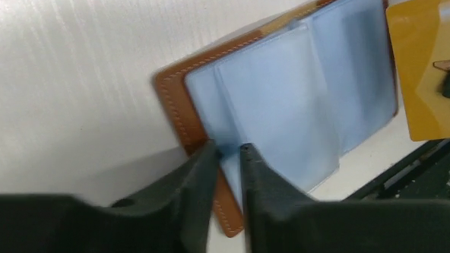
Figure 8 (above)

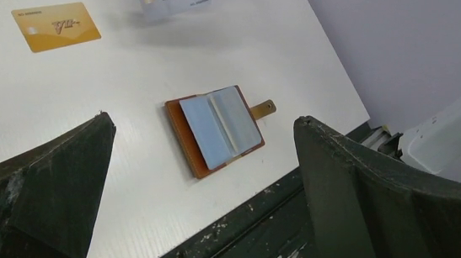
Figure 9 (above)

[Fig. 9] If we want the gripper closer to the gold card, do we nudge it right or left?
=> left
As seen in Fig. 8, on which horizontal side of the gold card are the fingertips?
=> left
